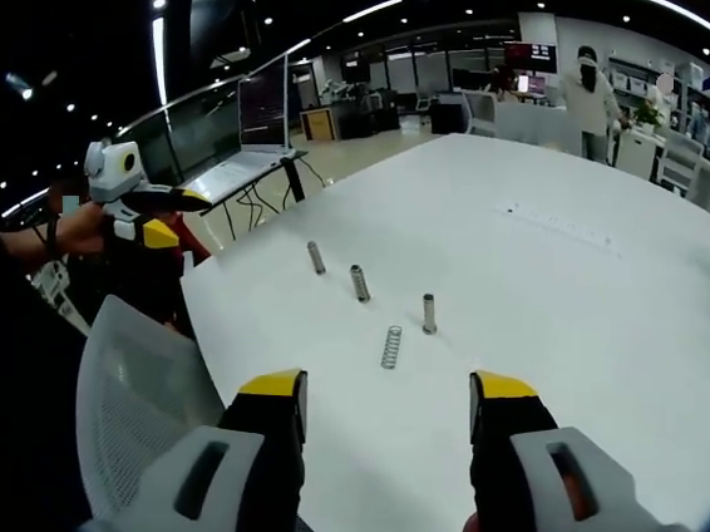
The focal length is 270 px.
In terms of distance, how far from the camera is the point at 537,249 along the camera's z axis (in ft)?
1.190

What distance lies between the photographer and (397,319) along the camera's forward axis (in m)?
0.329

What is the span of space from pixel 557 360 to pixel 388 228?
36.9 cm

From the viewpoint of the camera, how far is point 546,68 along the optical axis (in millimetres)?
1766

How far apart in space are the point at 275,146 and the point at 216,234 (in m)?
2.592

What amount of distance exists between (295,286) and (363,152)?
389.0 cm

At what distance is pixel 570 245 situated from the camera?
0.348 m

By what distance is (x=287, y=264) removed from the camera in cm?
48.0

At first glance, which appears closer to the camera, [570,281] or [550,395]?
[550,395]

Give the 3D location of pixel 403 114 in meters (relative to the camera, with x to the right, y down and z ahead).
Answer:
(0.938, -3.149, 4.824)

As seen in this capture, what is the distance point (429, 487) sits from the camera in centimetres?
16.6

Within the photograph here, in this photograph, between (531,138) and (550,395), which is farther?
(531,138)

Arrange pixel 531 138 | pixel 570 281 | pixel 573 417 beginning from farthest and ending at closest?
pixel 531 138, pixel 570 281, pixel 573 417

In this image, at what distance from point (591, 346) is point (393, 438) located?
0.827 feet

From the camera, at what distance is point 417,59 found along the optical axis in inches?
170.71

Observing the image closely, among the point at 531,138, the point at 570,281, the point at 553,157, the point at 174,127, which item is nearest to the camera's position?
the point at 570,281

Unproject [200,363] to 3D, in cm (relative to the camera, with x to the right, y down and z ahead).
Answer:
(-24.7, 15.1, 34.6)

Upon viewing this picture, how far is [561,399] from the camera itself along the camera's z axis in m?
0.184

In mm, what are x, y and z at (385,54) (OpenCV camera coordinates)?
(534, -4639, 4452)

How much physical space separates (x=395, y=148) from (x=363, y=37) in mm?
3427

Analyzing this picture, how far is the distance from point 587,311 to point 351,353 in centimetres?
31.7

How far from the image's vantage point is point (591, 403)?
16.4 centimetres

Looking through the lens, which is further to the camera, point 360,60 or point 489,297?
point 360,60
